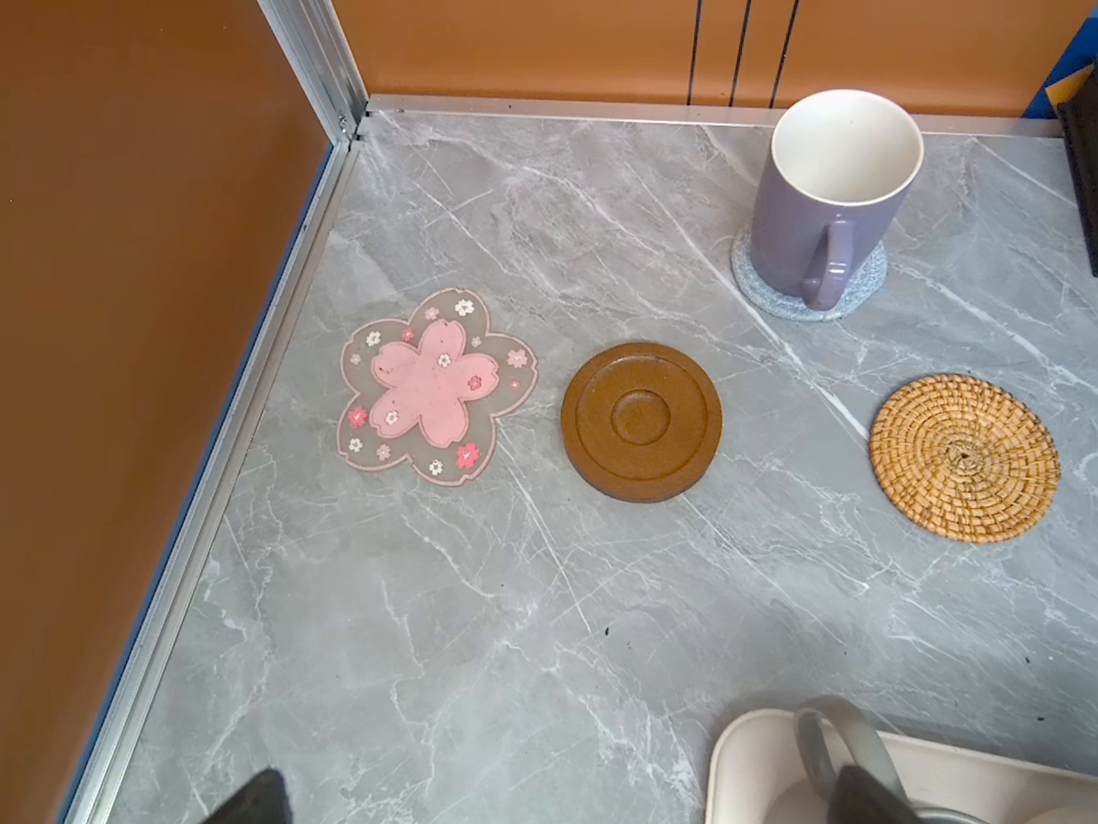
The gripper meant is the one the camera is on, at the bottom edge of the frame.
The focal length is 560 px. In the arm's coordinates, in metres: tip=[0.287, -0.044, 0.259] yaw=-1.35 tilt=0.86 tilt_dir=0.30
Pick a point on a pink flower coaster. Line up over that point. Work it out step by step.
Pink flower coaster: at (433, 373)
Spot straight below the gripper: (592, 753)
Gap right in the picture ≈ -0.112 m
Gap up in the picture ≈ 0.245 m
Picture right, in the arm's axes = (cos(yaw), sin(yaw)) = (cos(-1.35), sin(-1.35)) = (0.219, -0.976)
Picture up, in the arm's axes = (-sin(yaw), cos(yaw)) = (0.976, 0.219)
Move = gap right · picture right + gap up · picture up = -0.112 · (0.219, -0.976) + 0.245 · (0.976, 0.219) = (0.215, 0.163) m
Target = tip + move = (0.287, -0.044) + (0.215, 0.163) = (0.502, 0.119) m
Distance to move = √(0.215² + 0.163²) = 0.270 m
Lined up before moving (within 0.02 m)? 0.270 ≥ 0.02, so no
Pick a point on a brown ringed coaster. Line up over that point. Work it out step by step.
Brown ringed coaster: at (964, 448)
Spot straight below the gripper: (592, 753)
Gap right in the picture ≈ 0.242 m
Gap up in the picture ≈ 0.164 m
Picture right, in the arm's axes = (cos(yaw), sin(yaw)) = (cos(-1.35), sin(-1.35)) = (0.219, -0.976)
Picture up, in the arm's axes = (-sin(yaw), cos(yaw)) = (0.976, 0.219)
Move = gap right · picture right + gap up · picture up = 0.242 · (0.219, -0.976) + 0.164 · (0.976, 0.219) = (0.213, -0.200) m
Target = tip + move = (0.287, -0.044) + (0.213, -0.200) = (0.500, -0.244) m
Distance to move = √(0.213² + (-0.200)²) = 0.292 m
Lined up before moving (within 0.02 m)? 0.292 ≥ 0.02, so no
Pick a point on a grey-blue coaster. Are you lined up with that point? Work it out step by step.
Grey-blue coaster: at (765, 297)
Spot straight below the gripper: (592, 753)
Gap right in the picture ≈ 0.135 m
Gap up in the picture ≈ 0.282 m
Picture right, in the arm's axes = (cos(yaw), sin(yaw)) = (cos(-1.35), sin(-1.35)) = (0.219, -0.976)
Picture up, in the arm's axes = (-sin(yaw), cos(yaw)) = (0.976, 0.219)
Move = gap right · picture right + gap up · picture up = 0.135 · (0.219, -0.976) + 0.282 · (0.976, 0.219) = (0.305, -0.070) m
Target = tip + move = (0.287, -0.044) + (0.305, -0.070) = (0.592, -0.114) m
Distance to move = √(0.305² + (-0.070)²) = 0.313 m
Lined up (within 0.02 m)? 0.313 ≥ 0.02, so no
